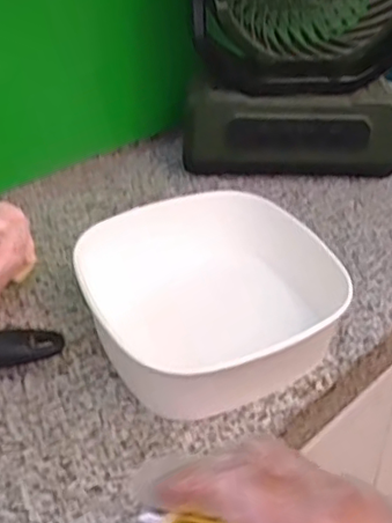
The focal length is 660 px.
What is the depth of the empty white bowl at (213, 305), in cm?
45.8
